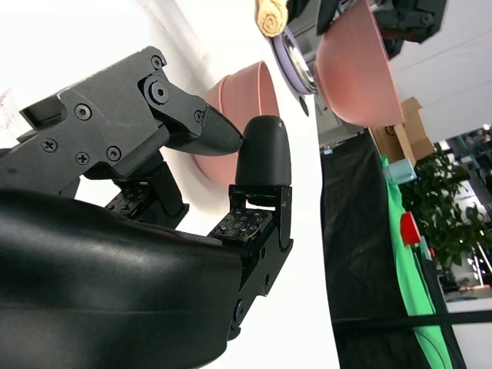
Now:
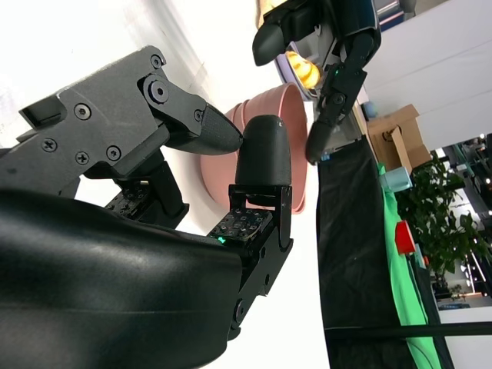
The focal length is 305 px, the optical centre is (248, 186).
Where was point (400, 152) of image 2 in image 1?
[404, 145]
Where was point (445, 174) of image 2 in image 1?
[449, 167]
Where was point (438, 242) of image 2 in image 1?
[444, 235]
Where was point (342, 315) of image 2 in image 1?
[349, 307]
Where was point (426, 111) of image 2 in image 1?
[429, 103]
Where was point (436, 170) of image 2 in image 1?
[440, 162]
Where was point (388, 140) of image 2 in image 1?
[391, 134]
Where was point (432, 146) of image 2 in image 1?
[435, 139]
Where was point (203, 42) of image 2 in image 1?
[203, 37]
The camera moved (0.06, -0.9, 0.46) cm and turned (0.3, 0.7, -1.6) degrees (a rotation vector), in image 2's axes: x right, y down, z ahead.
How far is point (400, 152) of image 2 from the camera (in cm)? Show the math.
In image 1: (404, 145)
Lens distortion: small
With the camera's turn undone = (404, 145) rotated by (-0.3, -0.7, 1.6) degrees = (400, 151)
Disparity in y = 151 - 152 = -1 px, too small to triangulate
Estimated depth: about 186.8 cm
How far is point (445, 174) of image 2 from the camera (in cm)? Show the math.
In image 1: (449, 167)
Lens distortion: small
With the camera's turn undone = (449, 167) rotated by (-0.3, -0.7, 1.6) degrees = (444, 174)
Disparity in x = 444 - 445 = -1 px, too small to triangulate
Estimated depth: about 367.9 cm
